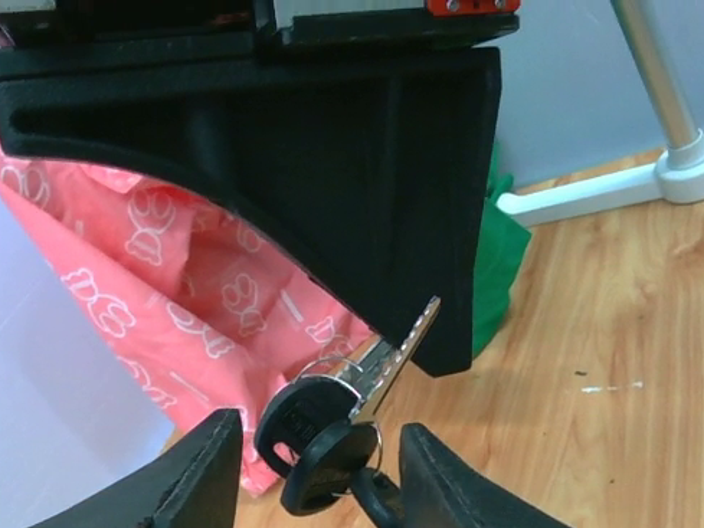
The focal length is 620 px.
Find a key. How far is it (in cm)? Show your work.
Position in the image: (336, 456)
Opposite edges: (292, 515), (359, 425)
Apparent size = √((359 - 292)² + (515 - 425)²) = 112 px
Actual size ≈ 2.9 cm
Distance = focal length · actual size / apparent size = 620 · 2.9 / 112 = 16.1 cm
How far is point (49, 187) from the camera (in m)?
0.493
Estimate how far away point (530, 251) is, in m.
0.607
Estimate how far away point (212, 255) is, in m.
0.594
